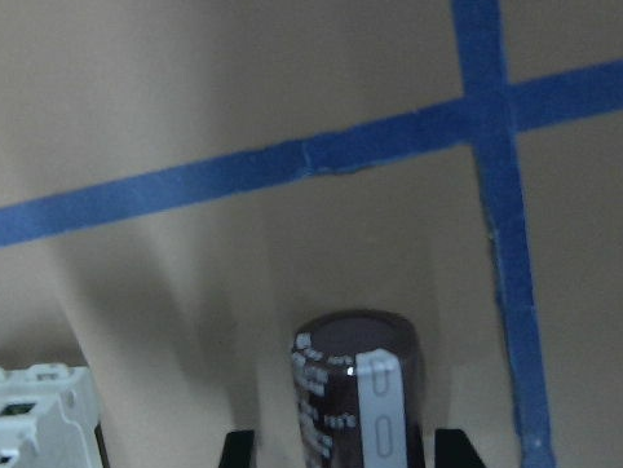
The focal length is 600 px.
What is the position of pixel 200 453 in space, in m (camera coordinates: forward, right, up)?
(0.170, -0.032, -0.063)

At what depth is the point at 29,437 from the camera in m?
0.131

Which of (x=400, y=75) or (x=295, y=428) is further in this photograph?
(x=295, y=428)

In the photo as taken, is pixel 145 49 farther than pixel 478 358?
No

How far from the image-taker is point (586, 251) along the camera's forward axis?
0.147 m

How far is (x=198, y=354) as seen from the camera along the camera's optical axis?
0.160m

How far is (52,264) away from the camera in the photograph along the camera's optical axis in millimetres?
154

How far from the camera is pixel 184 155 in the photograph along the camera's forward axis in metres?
0.144

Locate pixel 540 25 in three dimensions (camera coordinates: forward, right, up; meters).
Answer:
(0.132, 0.050, 0.046)

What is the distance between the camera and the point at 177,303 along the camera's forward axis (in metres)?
0.156

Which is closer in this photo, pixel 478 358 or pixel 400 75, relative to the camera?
pixel 400 75

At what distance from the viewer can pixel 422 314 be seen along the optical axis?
0.154 meters

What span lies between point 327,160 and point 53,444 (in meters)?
0.094

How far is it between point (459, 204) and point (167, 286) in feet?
0.251

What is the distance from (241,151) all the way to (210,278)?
3.4 cm

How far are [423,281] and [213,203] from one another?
0.183 feet

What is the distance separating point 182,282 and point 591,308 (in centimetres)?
10.4

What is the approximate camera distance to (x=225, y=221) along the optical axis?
14.9 cm

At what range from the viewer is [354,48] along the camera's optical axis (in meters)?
0.135

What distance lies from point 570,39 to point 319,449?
0.353 feet

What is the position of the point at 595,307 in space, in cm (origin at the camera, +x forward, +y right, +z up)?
(15.2, 7.1, -1.8)
